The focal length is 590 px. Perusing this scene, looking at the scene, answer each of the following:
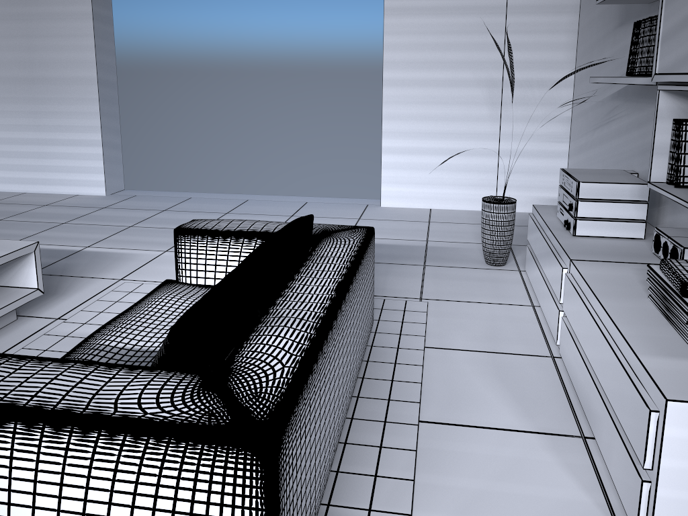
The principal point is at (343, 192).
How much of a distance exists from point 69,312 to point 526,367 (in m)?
2.28

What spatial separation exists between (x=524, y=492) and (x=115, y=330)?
1462 mm

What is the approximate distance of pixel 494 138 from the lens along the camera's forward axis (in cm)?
534

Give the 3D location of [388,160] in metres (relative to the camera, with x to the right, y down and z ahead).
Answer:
(0.41, -0.30, 5.54)

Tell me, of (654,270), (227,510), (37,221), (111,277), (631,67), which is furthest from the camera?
(37,221)

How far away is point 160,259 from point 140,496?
2.93m

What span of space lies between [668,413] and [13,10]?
6.46 metres

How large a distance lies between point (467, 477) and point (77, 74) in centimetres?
547

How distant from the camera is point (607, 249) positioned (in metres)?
2.69

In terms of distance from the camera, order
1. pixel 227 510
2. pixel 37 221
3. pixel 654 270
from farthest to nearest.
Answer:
pixel 37 221 > pixel 654 270 > pixel 227 510

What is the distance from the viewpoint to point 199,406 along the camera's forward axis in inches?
47.8

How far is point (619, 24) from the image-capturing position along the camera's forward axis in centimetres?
386

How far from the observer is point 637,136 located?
3417mm

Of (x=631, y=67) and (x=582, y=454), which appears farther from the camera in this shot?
(x=631, y=67)

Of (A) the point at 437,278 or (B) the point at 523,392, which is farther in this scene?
(A) the point at 437,278

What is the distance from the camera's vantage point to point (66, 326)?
9.54 ft

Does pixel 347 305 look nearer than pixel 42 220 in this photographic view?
Yes

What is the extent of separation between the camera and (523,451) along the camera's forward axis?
1962 mm

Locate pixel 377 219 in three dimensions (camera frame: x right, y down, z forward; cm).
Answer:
(29, 24, 514)

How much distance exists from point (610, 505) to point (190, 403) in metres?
1.28

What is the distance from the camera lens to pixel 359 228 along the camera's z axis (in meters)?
2.64

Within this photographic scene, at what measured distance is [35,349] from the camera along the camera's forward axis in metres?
2.67

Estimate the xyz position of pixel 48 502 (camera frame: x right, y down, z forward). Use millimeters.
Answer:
(-613, 642, 1226)
